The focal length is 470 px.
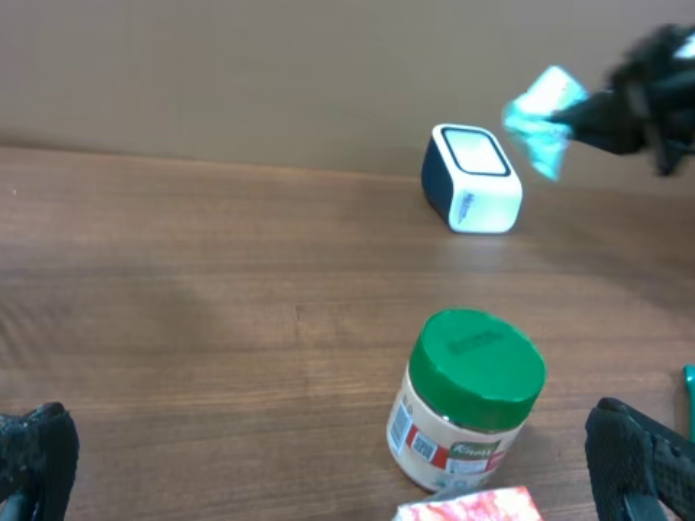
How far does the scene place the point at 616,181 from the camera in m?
0.741

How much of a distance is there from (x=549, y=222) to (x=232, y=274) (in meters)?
0.418

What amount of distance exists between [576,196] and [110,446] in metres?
0.685

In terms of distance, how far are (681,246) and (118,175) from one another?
0.705m

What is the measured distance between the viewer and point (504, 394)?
221 millimetres

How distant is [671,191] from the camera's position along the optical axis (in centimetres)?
77.3

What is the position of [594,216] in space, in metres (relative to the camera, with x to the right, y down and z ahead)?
(0.343, -0.061, 0.652)

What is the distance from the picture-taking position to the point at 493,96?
2.034 ft

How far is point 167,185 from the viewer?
1.679 ft

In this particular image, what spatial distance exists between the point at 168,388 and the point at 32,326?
0.110 metres

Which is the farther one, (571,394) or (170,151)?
(170,151)

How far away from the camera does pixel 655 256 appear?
0.578 m

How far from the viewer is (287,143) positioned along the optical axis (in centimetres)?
59.9

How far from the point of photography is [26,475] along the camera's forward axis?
0.075 m

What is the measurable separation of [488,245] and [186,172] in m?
0.357

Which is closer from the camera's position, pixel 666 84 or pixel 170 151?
pixel 666 84

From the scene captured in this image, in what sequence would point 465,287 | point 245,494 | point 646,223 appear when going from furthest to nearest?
point 646,223, point 465,287, point 245,494

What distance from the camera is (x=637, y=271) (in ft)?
1.761

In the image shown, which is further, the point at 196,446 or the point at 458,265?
the point at 458,265

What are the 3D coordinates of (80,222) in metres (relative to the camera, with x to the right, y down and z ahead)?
(-0.244, -0.035, 0.425)

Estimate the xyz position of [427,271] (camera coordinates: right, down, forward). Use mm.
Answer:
(78, 11, 458)

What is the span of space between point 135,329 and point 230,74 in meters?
0.338

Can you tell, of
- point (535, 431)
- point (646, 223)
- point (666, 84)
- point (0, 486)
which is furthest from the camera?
point (646, 223)
